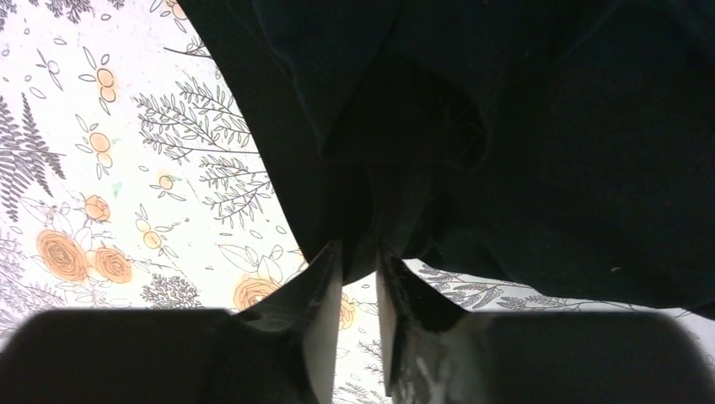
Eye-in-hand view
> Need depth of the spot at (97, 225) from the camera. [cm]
22.2
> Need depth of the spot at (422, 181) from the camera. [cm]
13.4
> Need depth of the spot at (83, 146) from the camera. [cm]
20.2
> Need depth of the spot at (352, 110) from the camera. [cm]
10.8
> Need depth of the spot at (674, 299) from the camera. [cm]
12.2
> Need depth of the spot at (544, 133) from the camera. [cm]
11.8
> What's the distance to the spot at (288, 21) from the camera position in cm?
10.3
